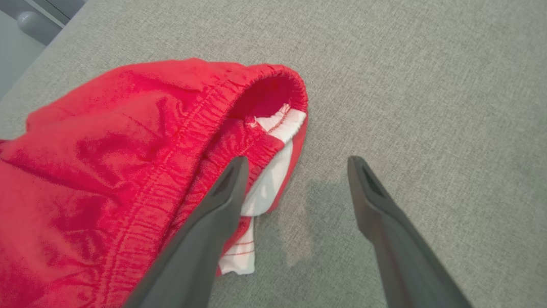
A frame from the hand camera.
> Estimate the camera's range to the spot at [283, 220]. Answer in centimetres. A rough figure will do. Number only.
16
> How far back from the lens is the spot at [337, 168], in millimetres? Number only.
165
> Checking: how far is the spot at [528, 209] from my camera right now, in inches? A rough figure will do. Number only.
6
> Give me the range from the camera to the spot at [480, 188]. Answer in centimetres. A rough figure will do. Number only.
16
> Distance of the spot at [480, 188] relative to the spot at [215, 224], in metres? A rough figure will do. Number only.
0.18
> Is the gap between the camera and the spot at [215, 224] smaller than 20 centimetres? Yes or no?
Yes
